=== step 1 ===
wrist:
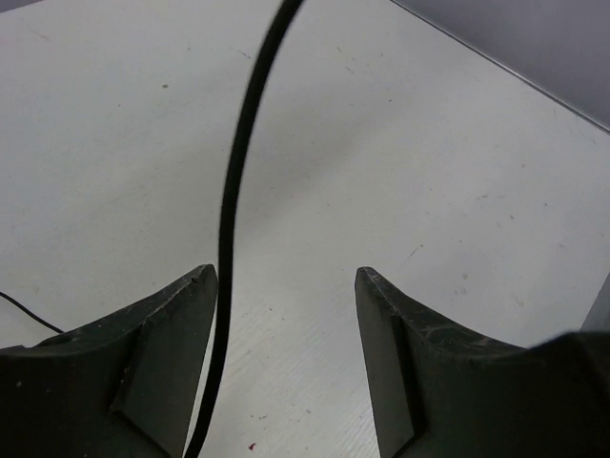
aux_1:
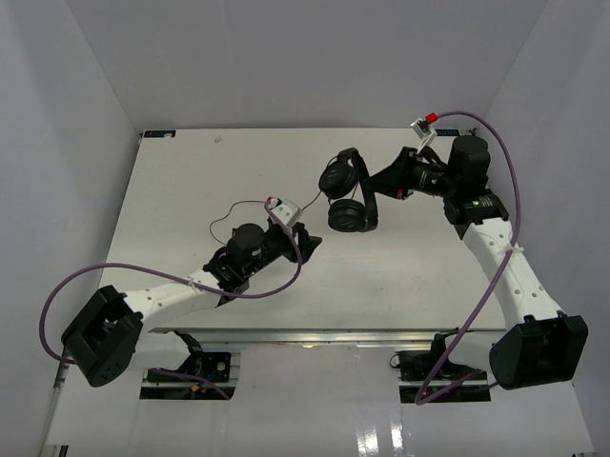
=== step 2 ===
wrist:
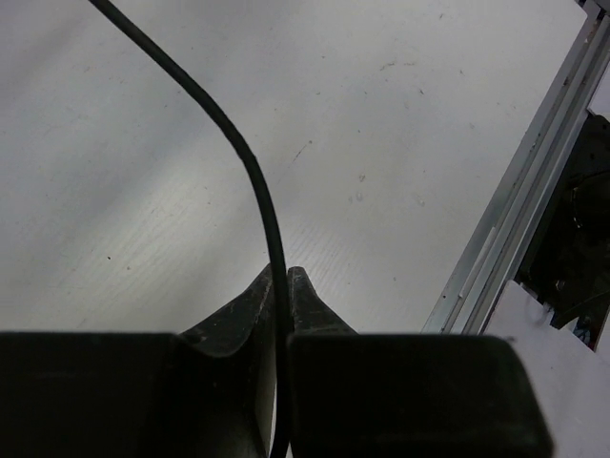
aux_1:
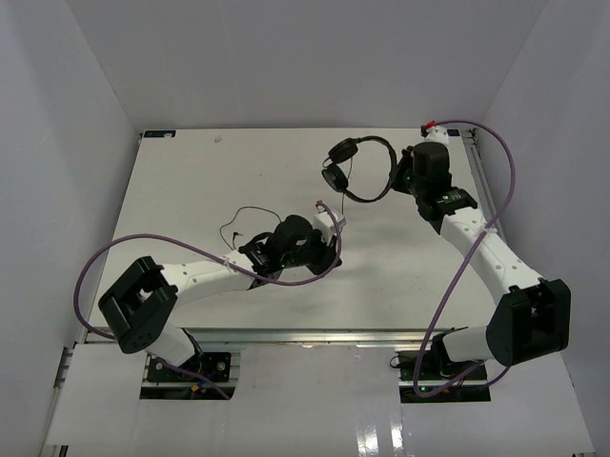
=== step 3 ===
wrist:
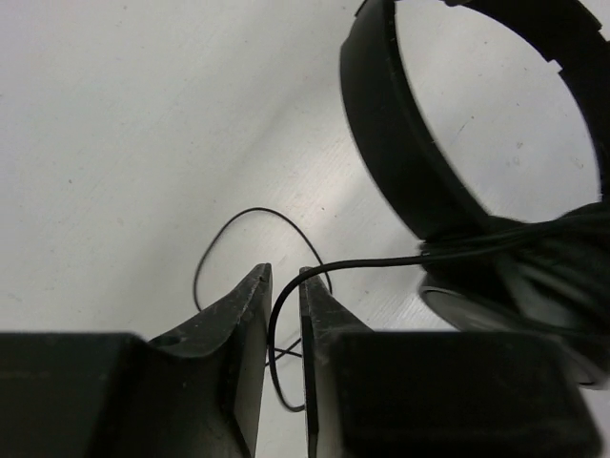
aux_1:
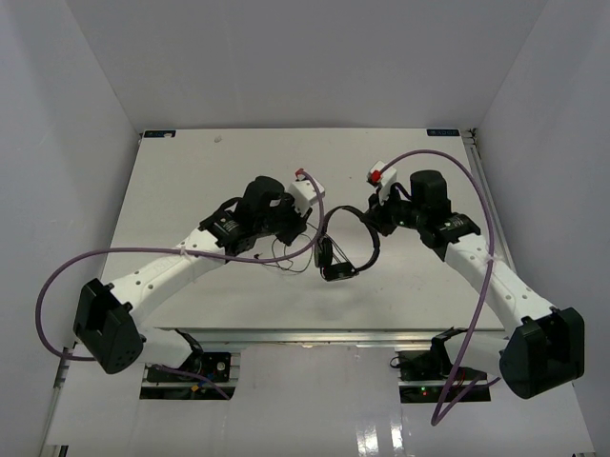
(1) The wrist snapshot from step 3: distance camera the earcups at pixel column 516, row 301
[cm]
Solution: ~11.3 cm.
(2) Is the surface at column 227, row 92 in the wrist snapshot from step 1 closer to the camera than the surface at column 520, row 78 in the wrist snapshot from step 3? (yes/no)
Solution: No.
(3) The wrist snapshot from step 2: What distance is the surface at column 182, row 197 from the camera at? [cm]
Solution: ~24.6 cm.
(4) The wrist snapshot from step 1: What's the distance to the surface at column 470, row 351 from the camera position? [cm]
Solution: ~6.5 cm.
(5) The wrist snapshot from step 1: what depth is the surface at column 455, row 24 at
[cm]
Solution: ~60.0 cm.
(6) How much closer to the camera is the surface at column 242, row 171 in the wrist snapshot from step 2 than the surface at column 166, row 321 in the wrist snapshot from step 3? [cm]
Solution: 7.3 cm.
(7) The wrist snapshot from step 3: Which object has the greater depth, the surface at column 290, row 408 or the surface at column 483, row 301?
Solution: The surface at column 290, row 408.
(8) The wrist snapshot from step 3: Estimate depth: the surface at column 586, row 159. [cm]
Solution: ~32.9 cm.
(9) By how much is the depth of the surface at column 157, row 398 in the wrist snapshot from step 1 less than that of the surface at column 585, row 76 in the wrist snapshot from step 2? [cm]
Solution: 29.9 cm.
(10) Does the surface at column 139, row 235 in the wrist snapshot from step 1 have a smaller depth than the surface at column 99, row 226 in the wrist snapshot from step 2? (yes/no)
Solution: No.
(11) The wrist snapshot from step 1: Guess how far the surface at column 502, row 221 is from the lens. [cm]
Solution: ~39.0 cm.
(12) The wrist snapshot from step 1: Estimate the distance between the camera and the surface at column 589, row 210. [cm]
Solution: ~41.4 cm.
